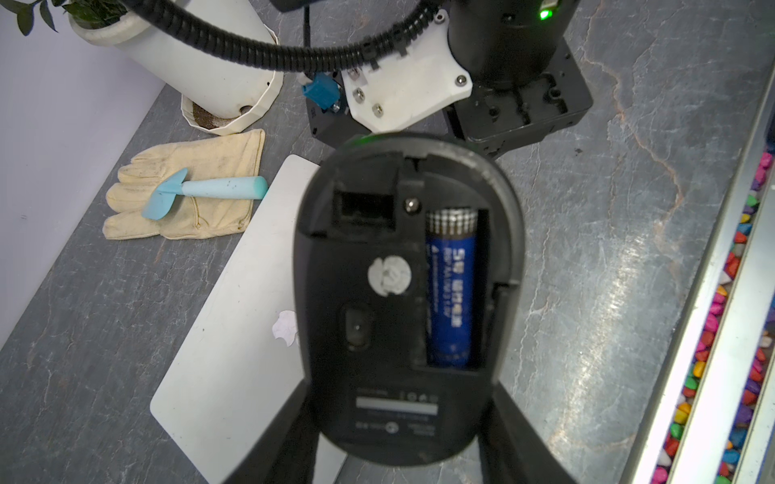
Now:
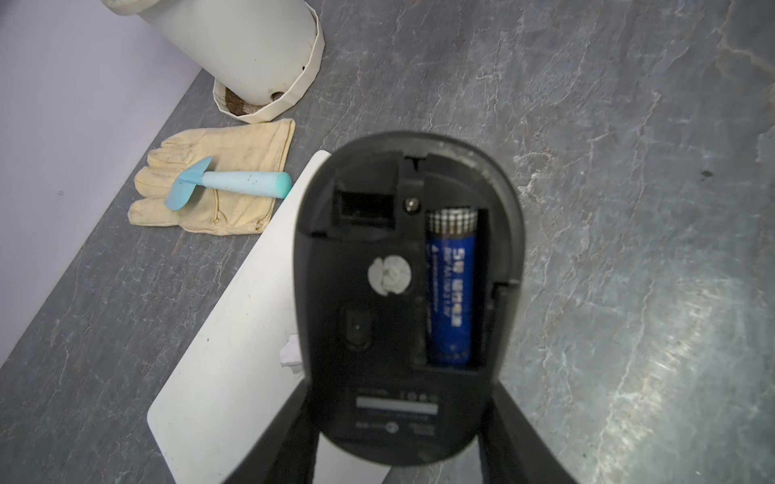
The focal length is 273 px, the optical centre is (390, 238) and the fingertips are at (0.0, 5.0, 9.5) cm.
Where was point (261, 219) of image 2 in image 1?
[242, 219]
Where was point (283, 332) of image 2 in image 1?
[273, 311]
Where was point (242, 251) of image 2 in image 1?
[226, 250]
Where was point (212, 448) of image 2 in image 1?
[219, 419]
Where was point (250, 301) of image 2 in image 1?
[239, 290]
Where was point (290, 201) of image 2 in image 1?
[268, 201]
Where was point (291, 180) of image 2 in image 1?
[266, 183]
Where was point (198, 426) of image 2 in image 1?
[203, 405]
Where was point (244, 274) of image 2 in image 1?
[231, 268]
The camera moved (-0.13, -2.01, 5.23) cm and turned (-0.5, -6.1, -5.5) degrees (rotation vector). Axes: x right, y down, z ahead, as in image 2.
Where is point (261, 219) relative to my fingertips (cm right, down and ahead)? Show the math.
In image 1: (242, 219)
Lens distortion: small
Without the rotation = (242, 219) rotated by (0.5, 6.1, 5.5) degrees = (280, 206)
Disparity in x = 280 - 261 = 19 px
Pixels from centre = 280 - 390 = -110 px
Depth = (focal length * move right - pixels from centre * move ahead) / disparity = (273 * (-0.13) - (-110) * 5.23) / 19 = (-35.49 - (-575.3)) / 19 = 539.81 / 19 = 28.4 cm
Right of the camera ≈ -13.5 cm
Down from the camera ≈ -1.8 cm
From the fingertips = (right, down, depth) - fingertips = (-13.5, -1.8, 28.4) - (0.0, 5.0, 9.5) = (-13.5, -6.8, 18.9) cm
Is that point where the fingertips would close? no
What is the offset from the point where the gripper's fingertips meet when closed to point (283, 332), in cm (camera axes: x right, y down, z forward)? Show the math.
In image 1: (273, 311)
Lens distortion: small
Without the rotation = (273, 311) rotated by (0.5, 6.1, 5.5) degrees = (300, 296)
Disparity in y = 296 - 332 = -36 px
Pixels from centre = 296 - 238 = 58 px
Depth = (focal length * move down - pixels from centre * move ahead) / disparity = (273 * (-2.01) - 58 * 5.23) / (-36) = (-548.73 - 303.34) / (-36) = -852.07 / (-36) = 23.7 cm
Right of the camera ≈ -9.4 cm
Down from the camera ≈ 7.7 cm
From the fingertips = (right, down, depth) - fingertips = (-9.4, 7.7, 23.7) - (0.0, 5.0, 9.5) = (-9.4, 2.7, 14.2) cm
Is that point where the fingertips would close? no
